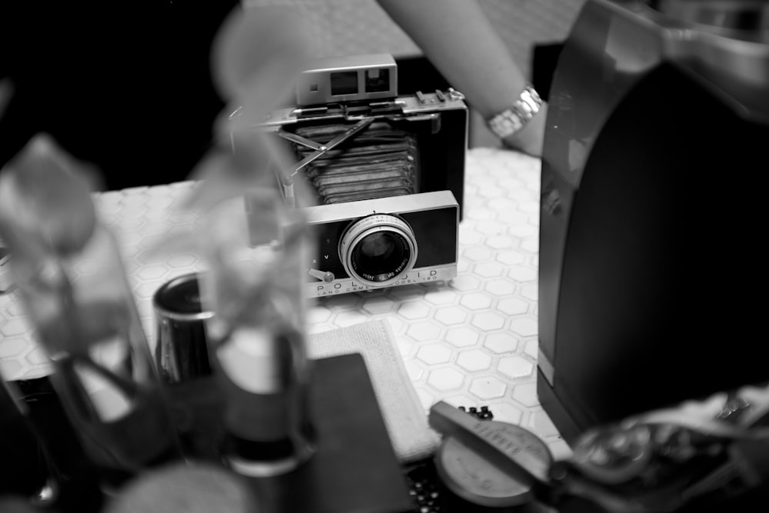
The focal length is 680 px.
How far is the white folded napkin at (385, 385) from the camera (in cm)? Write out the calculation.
Edges: (344, 326), (405, 461)
Physical span ≈ 11.7 cm
Span in the image = √((405 - 344)² + (461 - 326)²) = 148 px
Depth = focal length × physical span / span in the image = 680 × 11.7 / 148 = 53.8 cm
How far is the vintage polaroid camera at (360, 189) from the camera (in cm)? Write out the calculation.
Edges: (367, 55), (367, 290)
Physical span ≈ 28.1 cm
Span in the image = 290 - 55 = 235 px
Depth = focal length × physical span / span in the image = 680 × 28.1 / 235 = 81.3 cm
